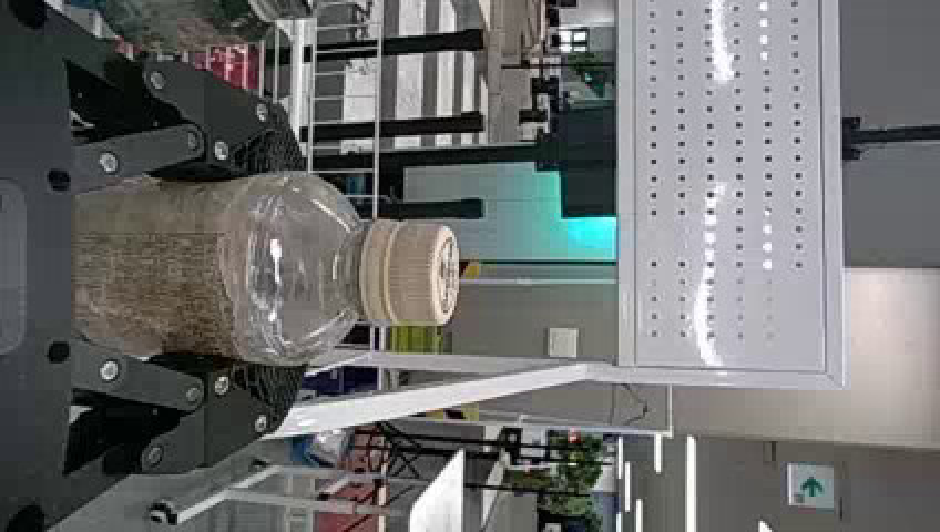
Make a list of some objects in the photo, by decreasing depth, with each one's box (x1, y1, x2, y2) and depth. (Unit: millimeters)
green exit sign: [787, 463, 836, 510], 2520 mm
black monitor: [559, 102, 616, 217], 1383 mm
white metal rack: [257, 0, 845, 437], 433 mm
white perforated metal panel: [621, 0, 842, 375], 430 mm

